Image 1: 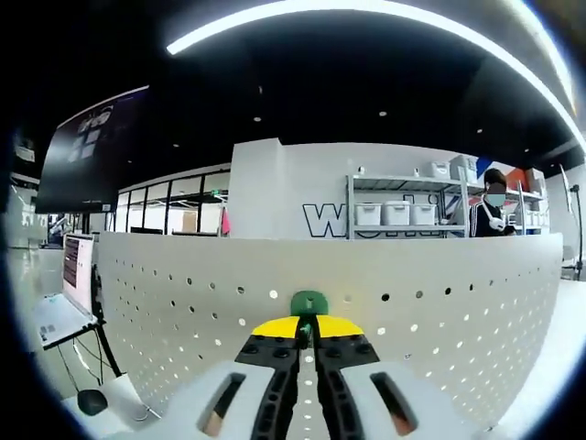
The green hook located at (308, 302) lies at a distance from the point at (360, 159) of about 108.9 inches.
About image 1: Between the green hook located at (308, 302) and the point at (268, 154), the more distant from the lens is the point at (268, 154).
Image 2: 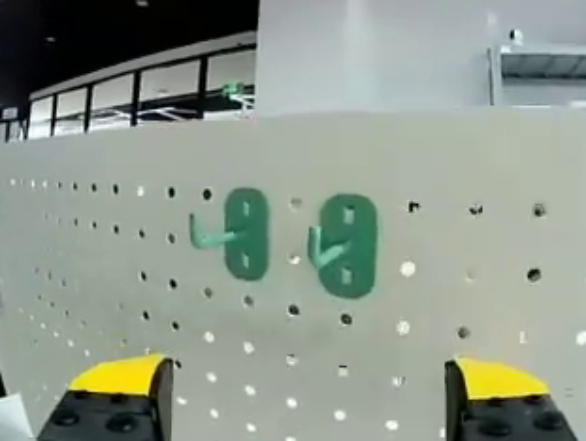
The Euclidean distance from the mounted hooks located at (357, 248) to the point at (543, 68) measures 92.9 inches.
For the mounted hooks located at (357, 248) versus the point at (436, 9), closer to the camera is the mounted hooks located at (357, 248).
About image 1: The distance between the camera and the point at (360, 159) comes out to 101.3 inches.
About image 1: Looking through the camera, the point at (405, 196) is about 96.8 inches away.
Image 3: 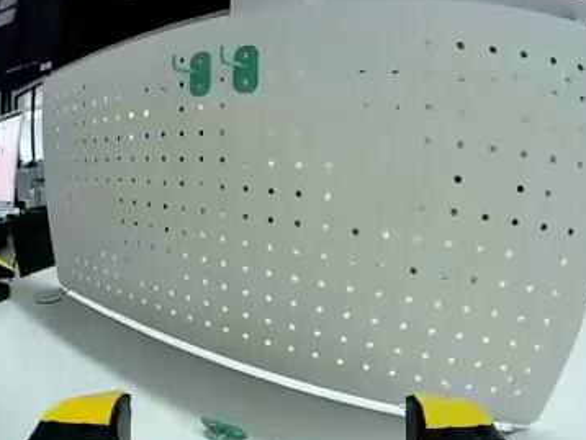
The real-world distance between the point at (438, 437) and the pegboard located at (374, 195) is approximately 8.3 inches.
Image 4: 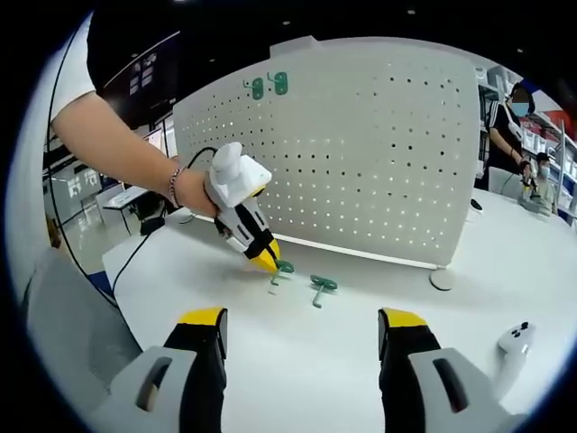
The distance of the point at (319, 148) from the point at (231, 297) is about 10.9 inches.
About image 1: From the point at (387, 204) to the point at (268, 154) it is 69.5 inches.
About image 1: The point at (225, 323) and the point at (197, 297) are 1.2 inches apart.
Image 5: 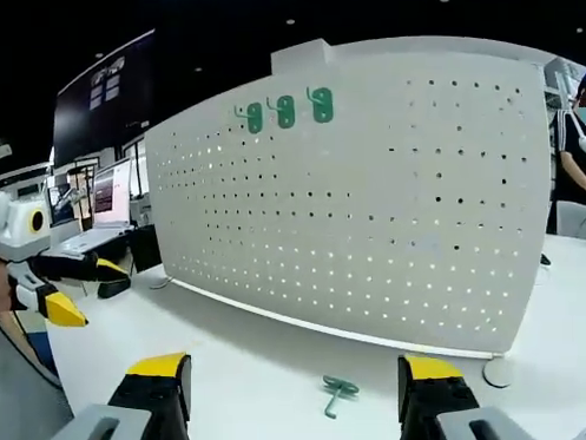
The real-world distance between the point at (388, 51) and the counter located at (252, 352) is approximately 117.9 inches.
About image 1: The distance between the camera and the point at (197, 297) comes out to 5.1 inches.
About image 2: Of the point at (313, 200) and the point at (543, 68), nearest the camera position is the point at (313, 200).
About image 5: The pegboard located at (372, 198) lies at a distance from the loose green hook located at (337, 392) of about 8.8 inches.
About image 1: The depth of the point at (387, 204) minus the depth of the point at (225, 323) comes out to 70.6 inches.
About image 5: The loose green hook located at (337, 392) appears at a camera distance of 8.8 inches.
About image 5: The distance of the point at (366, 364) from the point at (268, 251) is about 8.4 inches.
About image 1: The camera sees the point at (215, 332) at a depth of 4.9 inches.
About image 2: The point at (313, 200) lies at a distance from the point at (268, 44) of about 112.4 inches.
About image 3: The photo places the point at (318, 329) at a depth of 12.4 inches.
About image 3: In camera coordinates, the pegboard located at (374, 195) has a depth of 10.6 inches.
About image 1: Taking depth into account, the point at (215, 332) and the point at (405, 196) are 110.9 inches apart.
